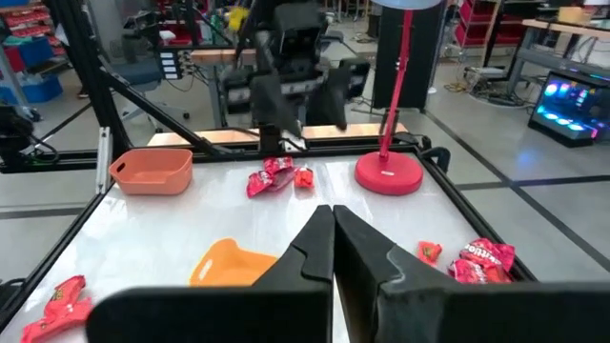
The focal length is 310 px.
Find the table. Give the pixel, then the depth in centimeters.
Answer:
(329, 193), 65.2 centimeters

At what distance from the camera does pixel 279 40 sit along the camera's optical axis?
340 mm

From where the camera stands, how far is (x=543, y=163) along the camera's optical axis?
2420 mm

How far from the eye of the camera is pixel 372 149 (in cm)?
79.2

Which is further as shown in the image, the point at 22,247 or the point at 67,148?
the point at 67,148

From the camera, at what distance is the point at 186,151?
68.9 cm

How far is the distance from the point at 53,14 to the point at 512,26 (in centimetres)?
523.9

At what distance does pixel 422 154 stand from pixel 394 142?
0.103 meters

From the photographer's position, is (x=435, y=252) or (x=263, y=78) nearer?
(x=263, y=78)

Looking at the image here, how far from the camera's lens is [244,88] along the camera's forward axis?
0.355 metres

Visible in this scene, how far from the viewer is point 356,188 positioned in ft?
2.192

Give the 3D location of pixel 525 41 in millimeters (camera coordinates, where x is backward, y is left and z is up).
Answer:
(-3445, -2486, 1456)

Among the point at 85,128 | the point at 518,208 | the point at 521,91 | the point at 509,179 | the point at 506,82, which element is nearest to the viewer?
the point at 518,208

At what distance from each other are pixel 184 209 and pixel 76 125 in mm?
3184

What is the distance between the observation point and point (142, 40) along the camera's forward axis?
1.821 meters

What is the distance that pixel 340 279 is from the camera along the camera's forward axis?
0.296 ft

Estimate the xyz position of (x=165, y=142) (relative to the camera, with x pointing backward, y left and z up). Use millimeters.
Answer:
(-838, 375, 78)

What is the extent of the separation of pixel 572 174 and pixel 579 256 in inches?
37.87
